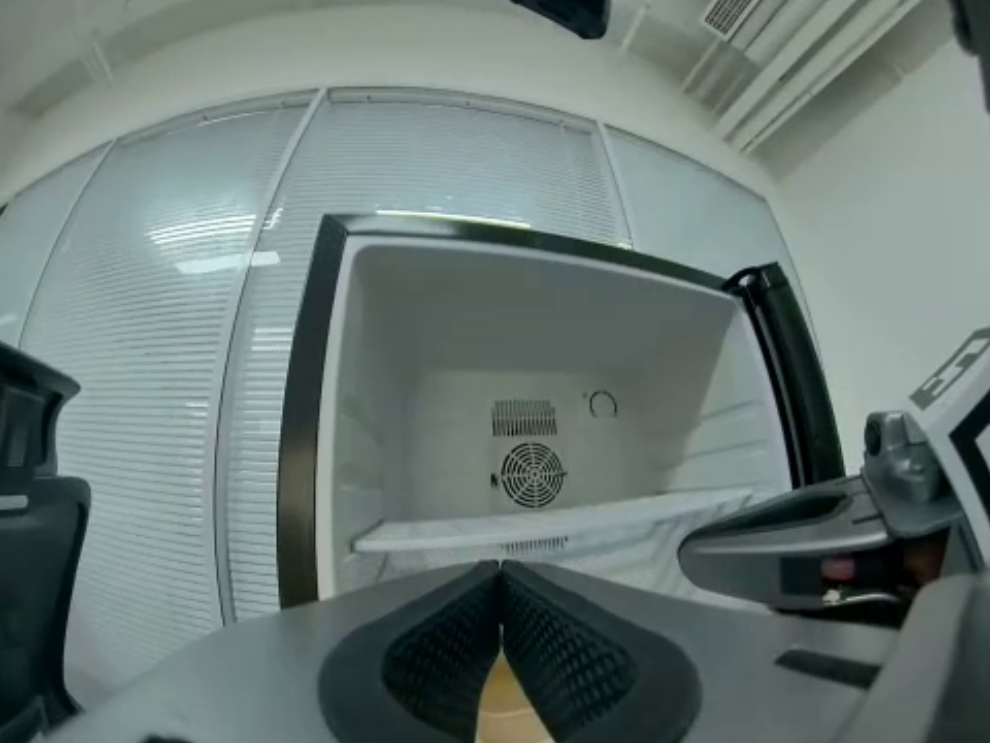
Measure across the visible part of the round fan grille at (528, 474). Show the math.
Physical span ≈ 8.1 cm
Endpoints: (502, 474), (564, 474)
Span in pixels = 564 - 502 = 62 px
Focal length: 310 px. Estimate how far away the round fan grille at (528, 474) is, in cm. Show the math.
Distance = focal length × physical span / span in pixels = 310 × 8.1 / 62 = 40.5 cm
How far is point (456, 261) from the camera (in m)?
0.21
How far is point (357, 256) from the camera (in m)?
0.18
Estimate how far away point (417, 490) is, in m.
0.35
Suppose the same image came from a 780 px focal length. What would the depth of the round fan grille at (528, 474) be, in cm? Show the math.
Distance = focal length × physical span / span in pixels = 780 × 8.1 / 62 = 101.9 cm
